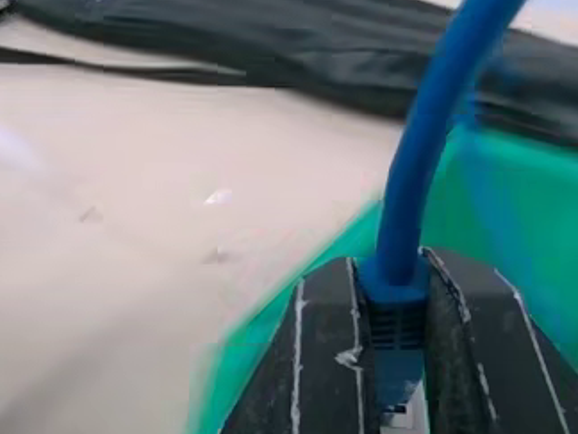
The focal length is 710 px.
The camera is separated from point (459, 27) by 7.3 centimeters.
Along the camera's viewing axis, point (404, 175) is 8.5 centimeters out.
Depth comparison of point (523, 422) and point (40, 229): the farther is point (40, 229).
